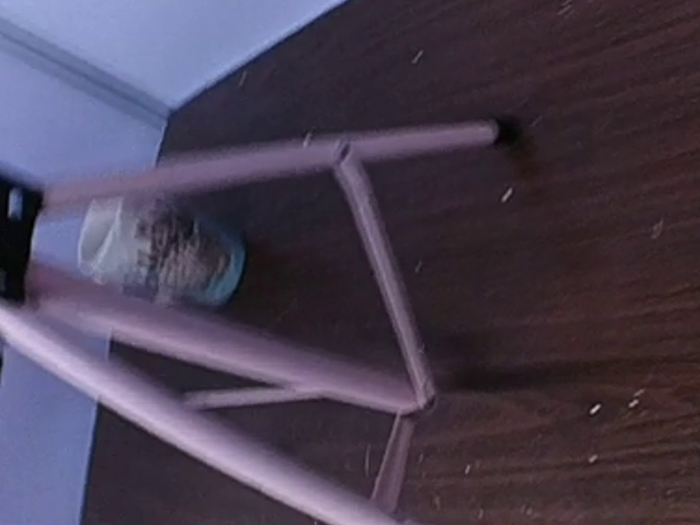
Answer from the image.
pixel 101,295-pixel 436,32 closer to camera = Pixel 101,295
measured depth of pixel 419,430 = 384 millimeters
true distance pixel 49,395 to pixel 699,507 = 778 millimeters
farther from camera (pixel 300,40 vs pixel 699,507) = Pixel 300,40
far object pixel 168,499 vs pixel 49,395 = Pixel 49,395
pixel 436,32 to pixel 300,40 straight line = 224 millimeters
